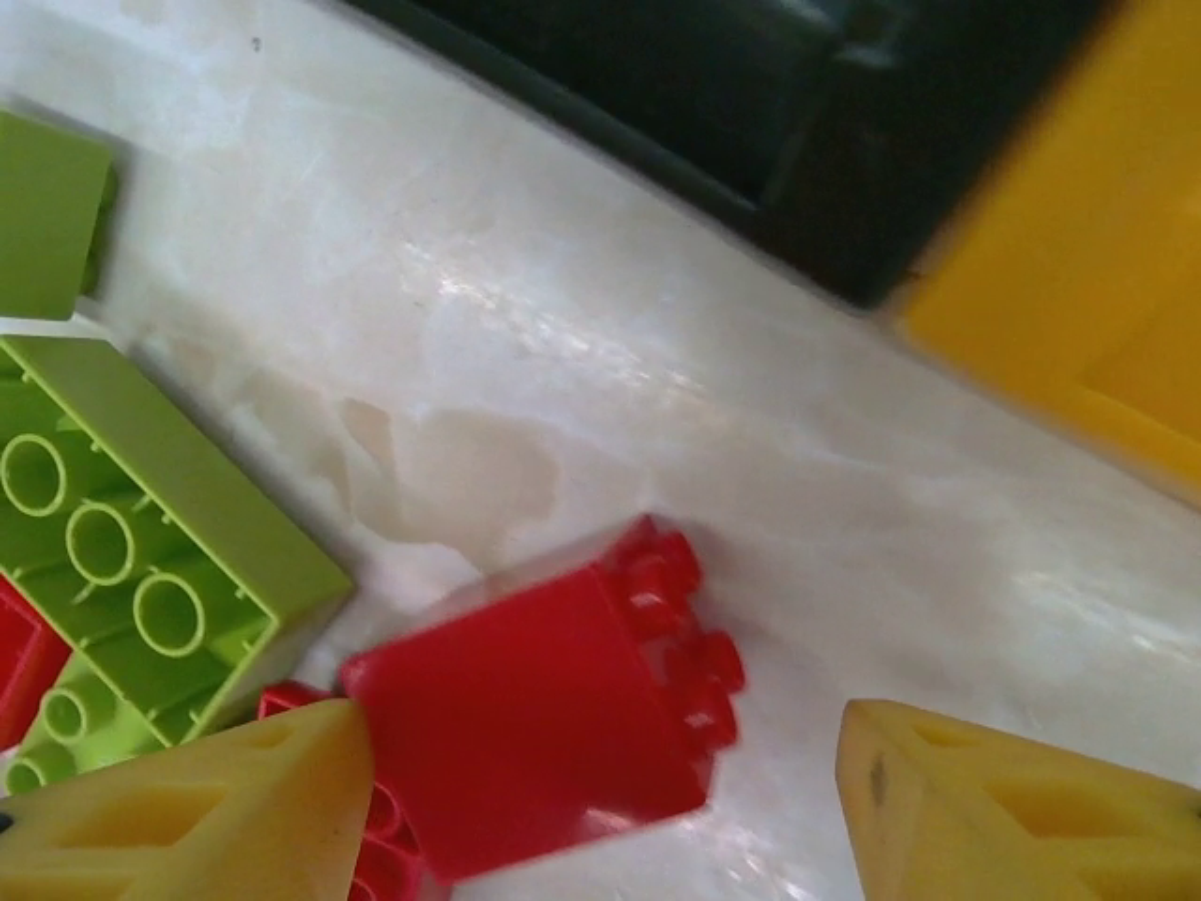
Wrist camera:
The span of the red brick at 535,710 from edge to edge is 3.3 centimeters.
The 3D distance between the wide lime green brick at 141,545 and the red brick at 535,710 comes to 6.9 centimeters.
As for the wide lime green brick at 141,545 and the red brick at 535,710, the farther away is the wide lime green brick.
